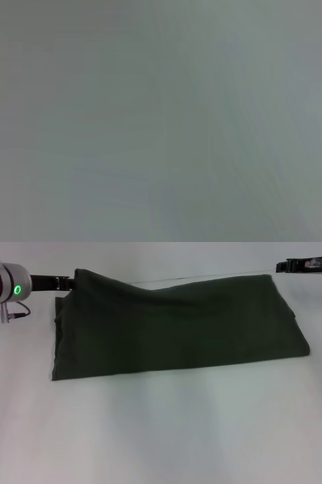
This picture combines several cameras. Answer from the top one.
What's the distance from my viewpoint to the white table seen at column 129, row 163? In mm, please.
approximately 446 mm
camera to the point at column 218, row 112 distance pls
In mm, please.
approximately 523 mm
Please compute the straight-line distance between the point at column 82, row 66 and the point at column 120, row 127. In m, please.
approximately 0.097 m
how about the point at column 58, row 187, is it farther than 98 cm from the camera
no
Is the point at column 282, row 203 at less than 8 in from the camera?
no
